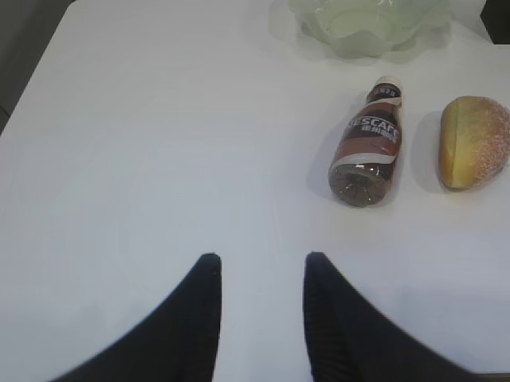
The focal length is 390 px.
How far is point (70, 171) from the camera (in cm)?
43.6
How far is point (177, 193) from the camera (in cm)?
41.1
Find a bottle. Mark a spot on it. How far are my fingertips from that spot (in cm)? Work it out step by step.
Where the fingertips would meet: at (262, 281), depth ~ 12.0 cm
Bottle: at (362, 169), depth ~ 34.9 cm
Forward = object depth - fingertip depth = 34.9 - 12.0 = 22.9 cm
Right of the fingertips ~ 9.3 cm
Down from the fingertips ~ -4.0 cm
Distance = sqrt(forward**2 + right**2 + down**2) = sqrt(22.9**2 + 9.3**2 + (-4.0)**2) = 25.0 cm
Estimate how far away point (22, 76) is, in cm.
64.9
